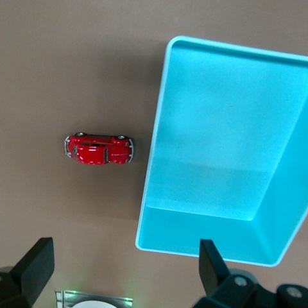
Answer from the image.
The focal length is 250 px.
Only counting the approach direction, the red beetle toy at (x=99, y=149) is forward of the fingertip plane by 24.1 cm.
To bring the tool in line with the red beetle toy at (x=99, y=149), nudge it left.
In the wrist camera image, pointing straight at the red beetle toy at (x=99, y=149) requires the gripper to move up.
